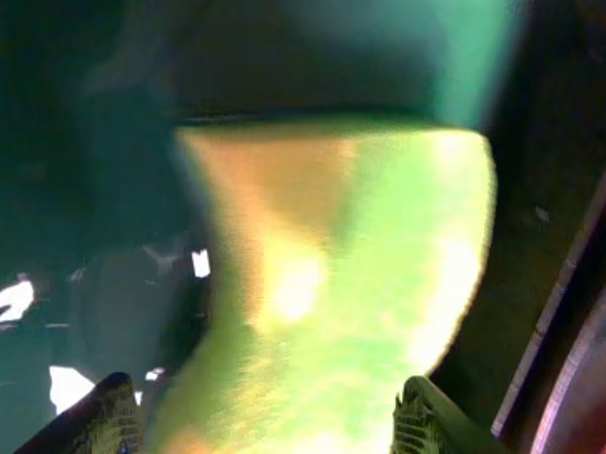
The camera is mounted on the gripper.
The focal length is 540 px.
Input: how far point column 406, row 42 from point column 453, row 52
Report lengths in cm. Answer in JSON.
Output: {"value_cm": 1.6}
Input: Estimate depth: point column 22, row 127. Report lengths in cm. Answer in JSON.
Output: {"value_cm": 10.3}
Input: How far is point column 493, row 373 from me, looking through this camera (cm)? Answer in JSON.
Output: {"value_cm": 17.7}
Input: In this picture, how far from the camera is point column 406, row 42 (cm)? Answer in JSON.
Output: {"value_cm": 13.8}
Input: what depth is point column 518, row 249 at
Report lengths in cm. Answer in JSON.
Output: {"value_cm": 16.9}
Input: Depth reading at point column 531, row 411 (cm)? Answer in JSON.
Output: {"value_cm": 20.4}
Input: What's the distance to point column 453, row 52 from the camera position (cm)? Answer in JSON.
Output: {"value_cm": 14.6}
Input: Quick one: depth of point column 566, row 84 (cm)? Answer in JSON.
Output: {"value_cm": 15.6}
